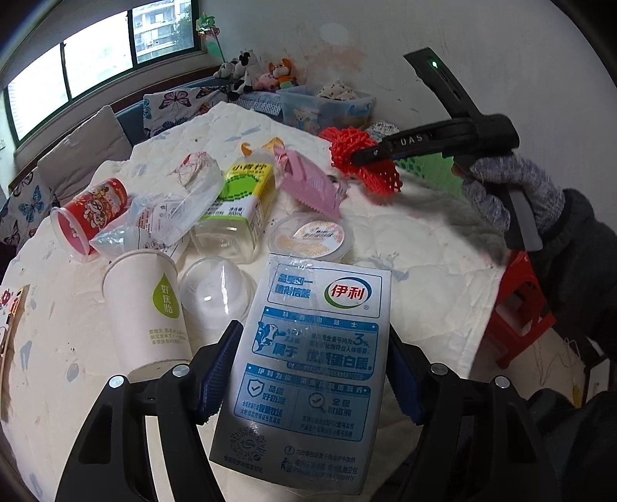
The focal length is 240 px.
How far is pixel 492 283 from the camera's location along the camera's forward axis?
19.7cm

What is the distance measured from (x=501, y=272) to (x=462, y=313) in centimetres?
9.7

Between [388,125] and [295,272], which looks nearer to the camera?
[295,272]

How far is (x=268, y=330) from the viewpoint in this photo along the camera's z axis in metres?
0.097

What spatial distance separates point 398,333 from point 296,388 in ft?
0.382

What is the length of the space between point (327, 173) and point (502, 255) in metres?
0.263

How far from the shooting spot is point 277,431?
0.072 meters

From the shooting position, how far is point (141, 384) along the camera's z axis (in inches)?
2.53

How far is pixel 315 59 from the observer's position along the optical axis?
39.36 inches

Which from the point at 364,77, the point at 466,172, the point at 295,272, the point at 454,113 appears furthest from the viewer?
the point at 364,77

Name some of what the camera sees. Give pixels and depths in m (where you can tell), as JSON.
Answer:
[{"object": "white paper cup", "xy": [147, 309], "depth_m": 0.124}, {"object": "red cup", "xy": [89, 212]}, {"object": "pudding cup", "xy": [312, 236], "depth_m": 0.193}, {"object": "clear dome lid", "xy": [216, 290]}, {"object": "clear plastic bag", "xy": [162, 220]}, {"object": "yellow-labelled bottle", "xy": [239, 205], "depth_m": 0.197}]

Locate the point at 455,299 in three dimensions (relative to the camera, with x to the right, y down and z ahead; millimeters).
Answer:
(137, 34, 189)

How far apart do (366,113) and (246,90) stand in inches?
34.41

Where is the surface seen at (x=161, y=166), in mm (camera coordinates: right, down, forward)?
(-270, -178, 352)

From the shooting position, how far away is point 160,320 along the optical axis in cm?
12.5

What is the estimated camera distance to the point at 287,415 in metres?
0.076

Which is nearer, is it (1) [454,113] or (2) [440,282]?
(1) [454,113]

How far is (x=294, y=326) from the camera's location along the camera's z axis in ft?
0.321
